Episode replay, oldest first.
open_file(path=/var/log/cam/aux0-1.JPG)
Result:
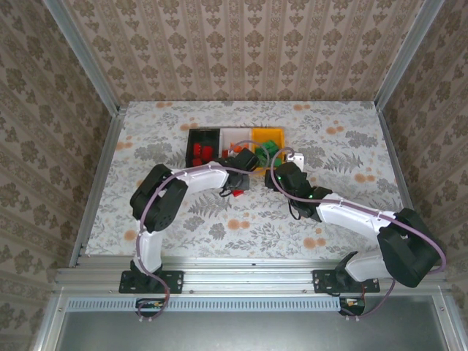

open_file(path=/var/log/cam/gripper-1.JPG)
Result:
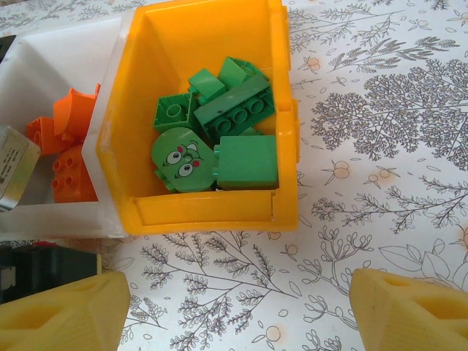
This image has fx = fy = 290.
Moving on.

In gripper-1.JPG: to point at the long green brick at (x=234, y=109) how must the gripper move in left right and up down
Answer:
0.1 cm left, 2.2 cm up
